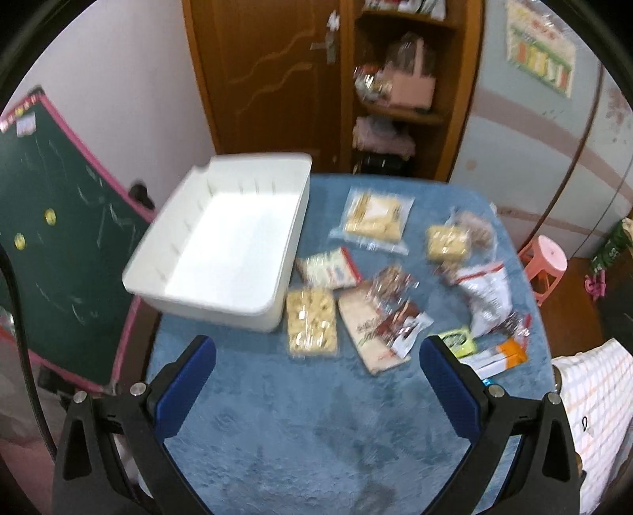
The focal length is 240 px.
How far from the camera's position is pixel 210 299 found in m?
0.359

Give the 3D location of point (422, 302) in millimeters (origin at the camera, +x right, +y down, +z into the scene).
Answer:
(163, 51, 340)

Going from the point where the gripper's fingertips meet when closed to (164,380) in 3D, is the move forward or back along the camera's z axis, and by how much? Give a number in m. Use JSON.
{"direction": "back", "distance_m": 0.061}

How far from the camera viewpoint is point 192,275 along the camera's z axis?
1.271 feet

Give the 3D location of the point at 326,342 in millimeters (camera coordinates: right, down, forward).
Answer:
(14, 90, 289)

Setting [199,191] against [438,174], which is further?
[438,174]

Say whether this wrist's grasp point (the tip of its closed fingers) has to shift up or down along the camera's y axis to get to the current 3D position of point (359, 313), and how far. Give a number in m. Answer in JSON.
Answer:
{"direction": "down", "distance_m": 0.026}

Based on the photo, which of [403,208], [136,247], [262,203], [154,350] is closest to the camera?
[154,350]

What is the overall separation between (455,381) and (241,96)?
62.81 inches

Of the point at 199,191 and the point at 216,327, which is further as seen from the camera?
the point at 199,191

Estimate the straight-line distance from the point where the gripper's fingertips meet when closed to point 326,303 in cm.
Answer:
19.0

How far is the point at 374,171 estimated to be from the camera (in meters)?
1.102

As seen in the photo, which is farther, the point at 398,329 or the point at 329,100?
the point at 329,100

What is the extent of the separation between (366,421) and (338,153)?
60.68 inches

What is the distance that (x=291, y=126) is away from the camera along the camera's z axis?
4.340 ft

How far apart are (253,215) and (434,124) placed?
30.82 inches

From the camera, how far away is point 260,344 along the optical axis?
12.42 inches

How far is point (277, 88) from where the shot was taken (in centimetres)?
110.9

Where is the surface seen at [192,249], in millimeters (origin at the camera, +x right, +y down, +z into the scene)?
(-230, -37, 421)

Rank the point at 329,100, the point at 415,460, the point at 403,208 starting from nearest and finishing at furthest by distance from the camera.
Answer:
the point at 415,460 < the point at 403,208 < the point at 329,100

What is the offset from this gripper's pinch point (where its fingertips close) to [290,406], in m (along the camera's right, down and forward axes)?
(-0.029, 0.135, 0.136)

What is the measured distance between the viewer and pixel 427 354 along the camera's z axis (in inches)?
3.95

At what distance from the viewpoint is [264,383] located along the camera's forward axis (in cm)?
28.4

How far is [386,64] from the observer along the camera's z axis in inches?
29.17

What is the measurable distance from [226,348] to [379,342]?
8.14 inches

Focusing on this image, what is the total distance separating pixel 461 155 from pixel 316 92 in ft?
2.887

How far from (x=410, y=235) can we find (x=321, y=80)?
1.187 m
